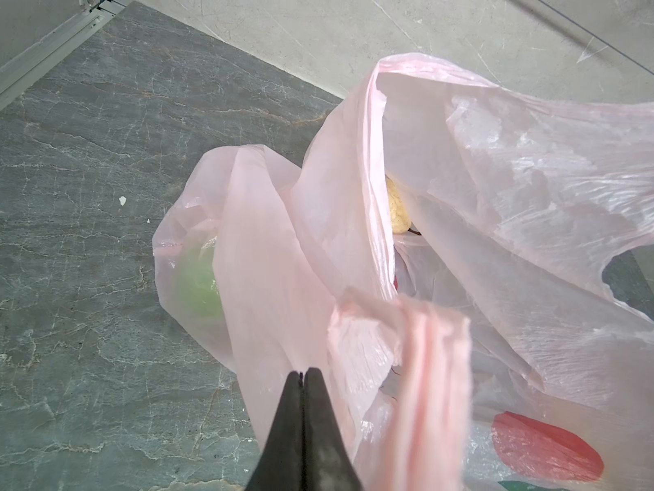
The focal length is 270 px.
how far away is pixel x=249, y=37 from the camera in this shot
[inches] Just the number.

18

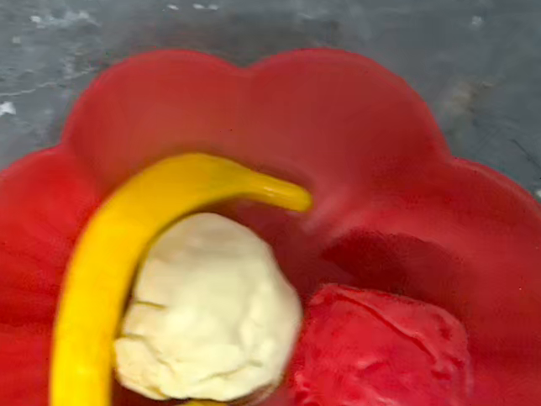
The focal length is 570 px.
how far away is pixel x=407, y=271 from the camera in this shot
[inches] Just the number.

12

